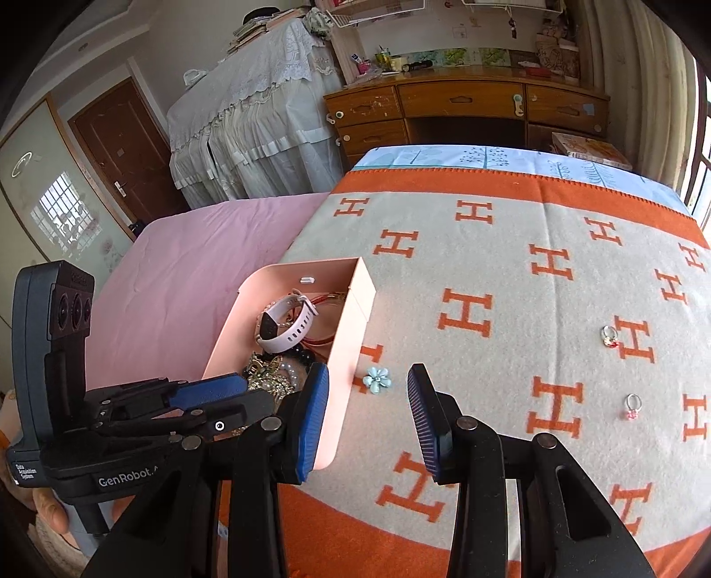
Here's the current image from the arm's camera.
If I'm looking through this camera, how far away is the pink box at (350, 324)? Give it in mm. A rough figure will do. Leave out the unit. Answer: 217
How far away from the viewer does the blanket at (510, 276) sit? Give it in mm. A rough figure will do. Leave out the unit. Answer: 235
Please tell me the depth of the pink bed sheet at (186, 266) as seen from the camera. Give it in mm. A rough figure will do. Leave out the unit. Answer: 731
